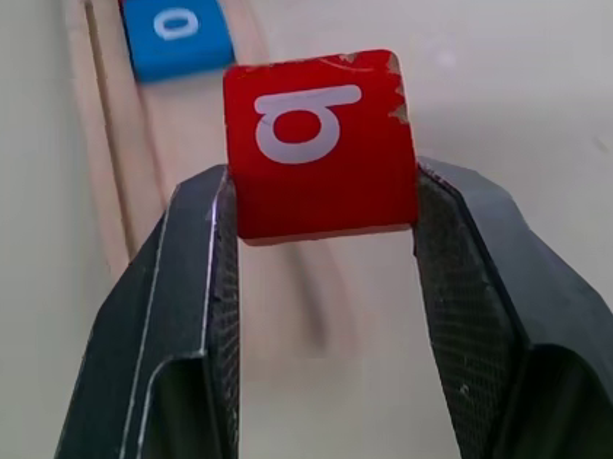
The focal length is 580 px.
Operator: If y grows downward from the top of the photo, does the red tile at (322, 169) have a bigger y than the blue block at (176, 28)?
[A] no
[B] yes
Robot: B
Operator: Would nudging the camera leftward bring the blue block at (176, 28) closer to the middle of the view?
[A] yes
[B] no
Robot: A
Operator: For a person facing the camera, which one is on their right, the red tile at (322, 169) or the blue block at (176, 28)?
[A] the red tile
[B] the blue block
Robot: B
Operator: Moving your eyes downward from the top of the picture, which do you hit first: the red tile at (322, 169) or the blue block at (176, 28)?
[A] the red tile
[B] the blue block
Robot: B
